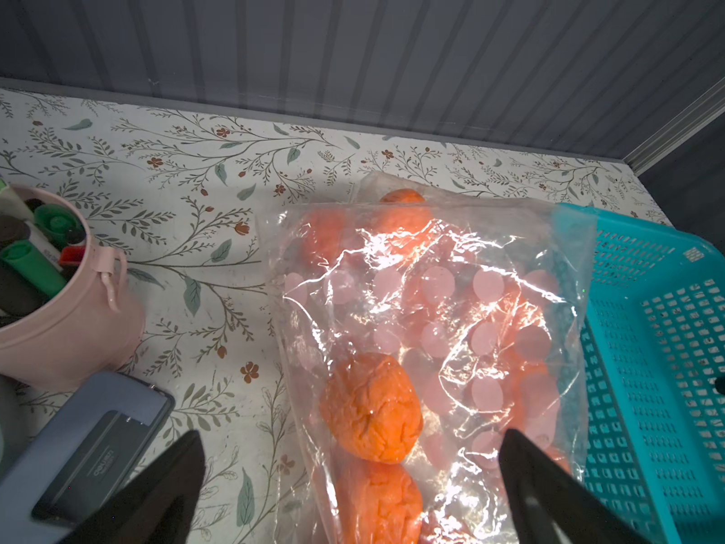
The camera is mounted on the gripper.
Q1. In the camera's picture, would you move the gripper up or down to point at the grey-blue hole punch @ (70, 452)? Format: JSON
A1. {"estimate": "down"}

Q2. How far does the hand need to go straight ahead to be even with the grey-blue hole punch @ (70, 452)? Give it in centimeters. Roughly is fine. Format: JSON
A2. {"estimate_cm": 6}

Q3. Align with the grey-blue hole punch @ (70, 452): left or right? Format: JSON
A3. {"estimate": "left"}

